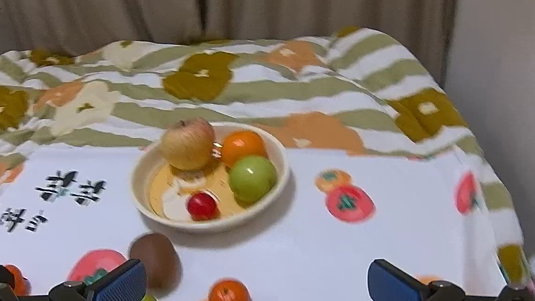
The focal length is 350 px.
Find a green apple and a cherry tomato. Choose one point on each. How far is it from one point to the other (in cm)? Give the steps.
Green apple: pixel (252, 177), depth ≈ 38.0 cm
Cherry tomato: pixel (202, 205), depth ≈ 37.8 cm
Difference across the image ≈ 6.3 cm
Depth difference = 38.0 - 37.8 = 0.2 cm
Total distance = √(difference across the image² + depth difference²) = √(6.3² + 0.2²) = 6.3 cm
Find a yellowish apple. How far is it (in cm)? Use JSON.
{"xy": [188, 142], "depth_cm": 42.1}
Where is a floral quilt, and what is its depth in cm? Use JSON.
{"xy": [202, 80], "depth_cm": 104.8}
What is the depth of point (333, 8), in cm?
128.2
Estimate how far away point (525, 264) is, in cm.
49.3
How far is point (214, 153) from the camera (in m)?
0.483
